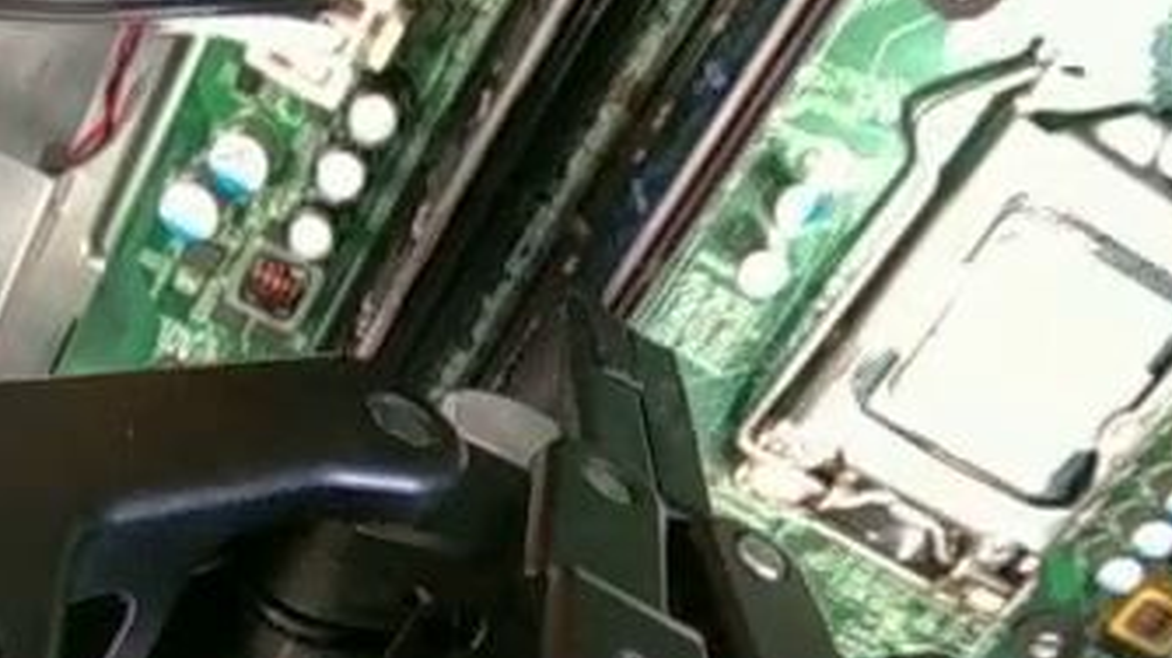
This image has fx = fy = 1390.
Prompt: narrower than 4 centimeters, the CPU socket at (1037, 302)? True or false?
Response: False

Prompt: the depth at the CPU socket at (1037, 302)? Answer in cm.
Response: Approximately 18.8 centimeters

